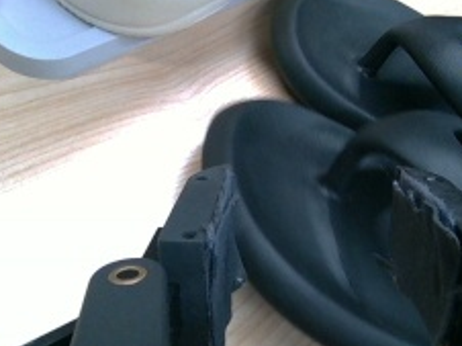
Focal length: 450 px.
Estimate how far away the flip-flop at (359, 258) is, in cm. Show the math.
True size ≈ 9.7 cm
Edges: (326, 344), (416, 113)
Size in pixels = √((416 − 326)² + (344 − 113)²) = 248 px
Depth = focal length × true size ÷ size in pixels = 450 × 9.7 ÷ 248 = 17.6 cm
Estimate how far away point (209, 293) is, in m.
0.08
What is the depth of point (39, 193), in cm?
16.4
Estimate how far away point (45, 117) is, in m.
0.18
